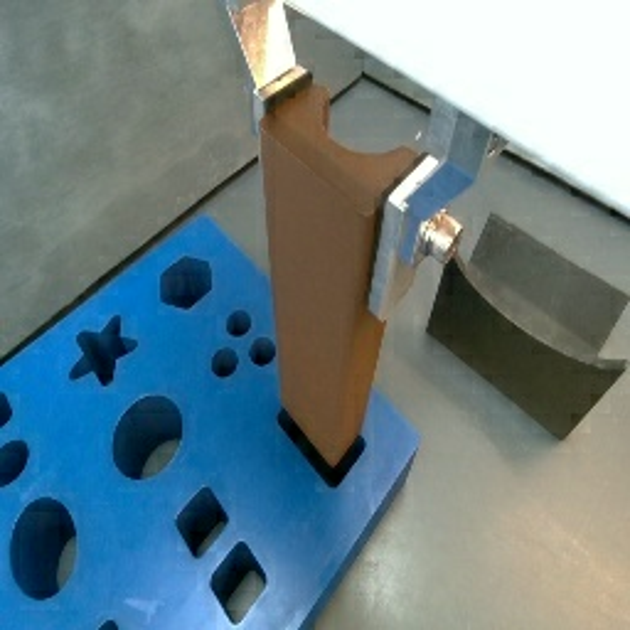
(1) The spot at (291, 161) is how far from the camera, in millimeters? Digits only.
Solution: 126
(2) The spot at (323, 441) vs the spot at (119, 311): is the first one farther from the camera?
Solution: No
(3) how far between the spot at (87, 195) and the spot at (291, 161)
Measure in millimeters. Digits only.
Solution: 301
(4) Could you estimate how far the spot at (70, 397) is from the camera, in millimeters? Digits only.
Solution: 250
